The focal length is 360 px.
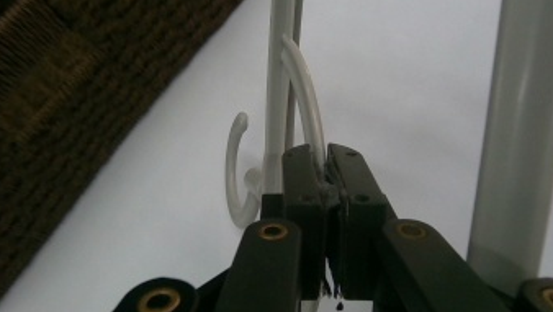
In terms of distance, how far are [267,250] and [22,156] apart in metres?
0.252

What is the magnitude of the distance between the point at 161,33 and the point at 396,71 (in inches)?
7.14

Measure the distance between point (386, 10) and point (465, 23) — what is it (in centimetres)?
5.6

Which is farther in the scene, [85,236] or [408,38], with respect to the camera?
[85,236]

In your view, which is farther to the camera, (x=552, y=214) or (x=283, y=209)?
(x=552, y=214)

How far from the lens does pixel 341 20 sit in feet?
0.893

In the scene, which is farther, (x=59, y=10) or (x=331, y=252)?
(x=59, y=10)

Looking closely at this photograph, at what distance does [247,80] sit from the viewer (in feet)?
0.925

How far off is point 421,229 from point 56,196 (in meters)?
0.288

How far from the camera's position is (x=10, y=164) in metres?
0.246

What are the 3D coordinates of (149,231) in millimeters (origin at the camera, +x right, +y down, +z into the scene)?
(-91, 54, 259)

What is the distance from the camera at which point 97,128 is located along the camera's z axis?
0.920 feet

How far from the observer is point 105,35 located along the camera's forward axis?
252 mm

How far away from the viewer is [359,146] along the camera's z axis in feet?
0.728

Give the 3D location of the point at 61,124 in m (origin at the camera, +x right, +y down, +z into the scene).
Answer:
(-0.154, -0.022, 0.259)

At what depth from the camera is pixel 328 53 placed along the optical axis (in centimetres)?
26.3

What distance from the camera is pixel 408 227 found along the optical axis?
0.241ft
